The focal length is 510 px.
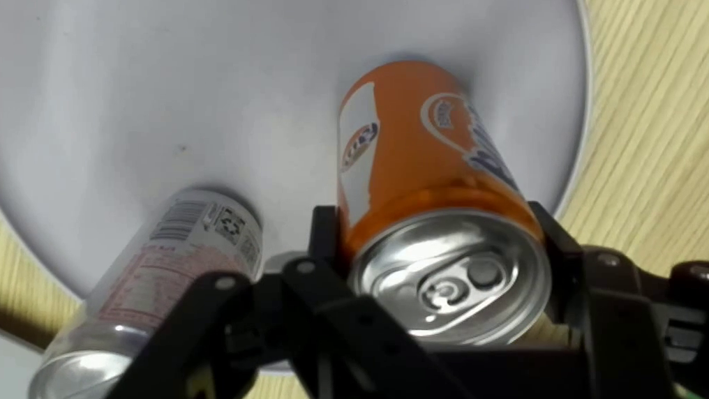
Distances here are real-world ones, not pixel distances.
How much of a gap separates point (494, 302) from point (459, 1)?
12.2 centimetres

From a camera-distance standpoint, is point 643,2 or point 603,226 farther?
point 603,226

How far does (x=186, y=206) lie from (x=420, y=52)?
11.8cm

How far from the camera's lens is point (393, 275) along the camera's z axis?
13.8cm

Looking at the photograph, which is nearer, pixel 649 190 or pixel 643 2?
pixel 643 2

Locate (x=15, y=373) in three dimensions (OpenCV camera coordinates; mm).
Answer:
(-190, 98, 282)

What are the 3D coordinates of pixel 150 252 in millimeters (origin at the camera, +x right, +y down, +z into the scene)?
(-74, 19, 183)

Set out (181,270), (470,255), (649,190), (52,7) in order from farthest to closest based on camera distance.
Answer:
(649,190)
(52,7)
(181,270)
(470,255)

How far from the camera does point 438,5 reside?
20.2 centimetres

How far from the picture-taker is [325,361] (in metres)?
0.104

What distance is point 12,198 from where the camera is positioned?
0.231 meters

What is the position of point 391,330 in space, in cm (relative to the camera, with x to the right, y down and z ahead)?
(0.7, 2.4, 9.5)

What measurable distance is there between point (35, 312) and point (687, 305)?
29.4 cm

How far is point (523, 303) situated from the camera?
0.464 feet

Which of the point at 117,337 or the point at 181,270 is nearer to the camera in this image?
the point at 117,337

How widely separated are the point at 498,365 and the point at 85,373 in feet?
0.392

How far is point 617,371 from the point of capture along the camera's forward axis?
0.276 feet

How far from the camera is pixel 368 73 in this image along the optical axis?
8.29 inches

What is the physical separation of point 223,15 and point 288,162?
6.8 cm

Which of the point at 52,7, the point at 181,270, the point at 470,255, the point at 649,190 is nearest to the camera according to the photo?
the point at 470,255

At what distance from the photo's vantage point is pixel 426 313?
0.473ft

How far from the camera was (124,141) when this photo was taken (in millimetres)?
226

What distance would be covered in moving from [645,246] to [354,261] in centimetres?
18.2
